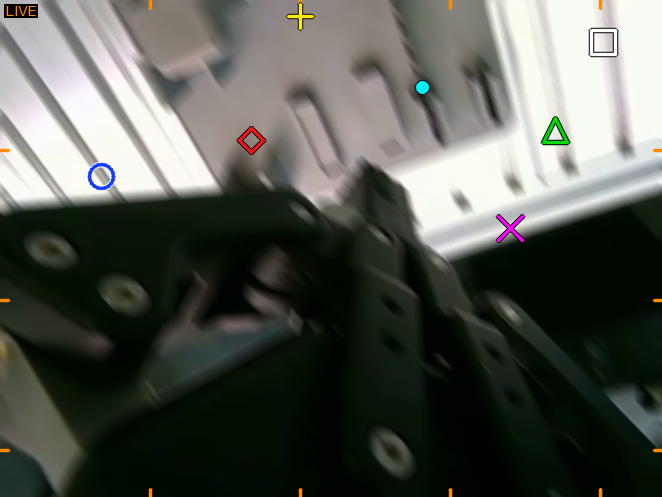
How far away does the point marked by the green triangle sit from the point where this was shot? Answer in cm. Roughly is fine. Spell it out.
Thirty-five centimetres.

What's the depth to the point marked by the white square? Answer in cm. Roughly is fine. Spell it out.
Thirty-two centimetres.

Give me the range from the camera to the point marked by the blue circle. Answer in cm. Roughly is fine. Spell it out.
Thirty-eight centimetres.

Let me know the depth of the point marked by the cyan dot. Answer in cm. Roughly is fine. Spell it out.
Thirty-two centimetres.

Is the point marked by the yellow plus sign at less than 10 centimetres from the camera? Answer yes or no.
No.

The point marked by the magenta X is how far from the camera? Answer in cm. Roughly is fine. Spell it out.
Forty centimetres.

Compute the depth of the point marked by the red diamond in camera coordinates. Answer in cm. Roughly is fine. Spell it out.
Thirty-six centimetres.

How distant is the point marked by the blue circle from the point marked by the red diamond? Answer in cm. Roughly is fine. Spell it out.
Twelve centimetres.

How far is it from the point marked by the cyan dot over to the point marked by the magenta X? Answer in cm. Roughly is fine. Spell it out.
Fourteen centimetres.

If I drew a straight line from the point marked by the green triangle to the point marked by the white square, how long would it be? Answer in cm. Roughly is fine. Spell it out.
Six centimetres.

